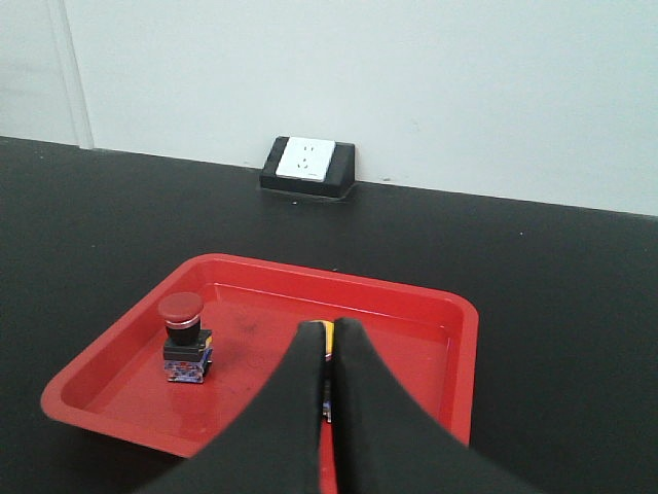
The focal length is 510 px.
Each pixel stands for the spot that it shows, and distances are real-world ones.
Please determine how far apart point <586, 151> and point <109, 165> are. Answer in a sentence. The distance of point <586, 151> from point <109, 165> is about 84.4cm.
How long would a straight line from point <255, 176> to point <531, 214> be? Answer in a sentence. The real-world distance between point <255, 176> and point <531, 214> is approximately 48.0cm.
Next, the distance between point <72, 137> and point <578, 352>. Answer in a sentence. Measured point to point, point <72, 137> and point <578, 352> are 103.5cm apart.
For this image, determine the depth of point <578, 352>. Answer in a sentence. Point <578, 352> lies at roughly 50.6cm from the camera.
